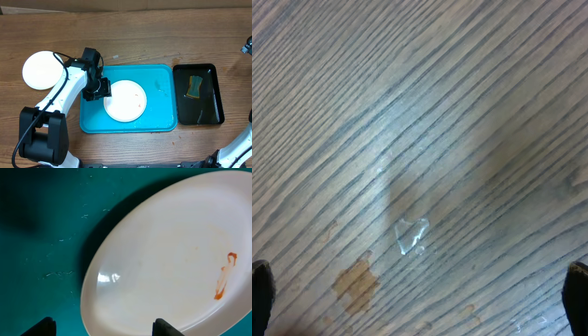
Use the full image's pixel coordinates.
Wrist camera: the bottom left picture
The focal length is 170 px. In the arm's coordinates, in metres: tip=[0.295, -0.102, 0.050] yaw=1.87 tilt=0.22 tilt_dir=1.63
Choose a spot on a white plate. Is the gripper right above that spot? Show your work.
White plate: pixel (173, 259)
Where the gripper would land: (88, 274)
Offset right in the picture ≈ 0.076 m
Offset up in the picture ≈ 0.006 m
Picture right, in the arm's axes = (cos(yaw), sin(yaw)) = (cos(1.87), sin(1.87)) = (-0.295, 0.956)
Picture up, in the arm's axes = (-sin(yaw), cos(yaw)) = (-0.956, -0.295)
Move = offset right * picture right + offset up * picture up = 0.076 * (-0.295, 0.956) + 0.006 * (-0.956, -0.295) = (-0.028, 0.071) m
Target = tip + move = (0.295, -0.102) + (-0.028, 0.071) = (0.267, -0.031) m
Length of the move = sqrt((-0.028)^2 + 0.071^2) = 0.076 m
Lined up (within 0.02 m)? 0.076 >= 0.02, so no
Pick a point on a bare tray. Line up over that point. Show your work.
Bare tray: pixel (2, 275)
Where the gripper would land: (88, 274)
Offset right in the picture ≈ -0.064 m
Offset up in the picture ≈ 0.005 m
Picture right, in the arm's axes = (cos(yaw), sin(yaw)) = (cos(1.87), sin(1.87)) = (-0.295, 0.956)
Picture up, in the arm's axes = (-sin(yaw), cos(yaw)) = (-0.956, -0.295)
Move = offset right * picture right + offset up * picture up = -0.064 * (-0.295, 0.956) + 0.005 * (-0.956, -0.295) = (0.014, -0.063) m
Target = tip + move = (0.295, -0.102) + (0.014, -0.063) = (0.309, -0.165) m
Length of the move = sqrt(0.014^2 + (-0.063)^2) = 0.065 m
Already lined up (within 0.02 m)? 0.065 >= 0.02, so no
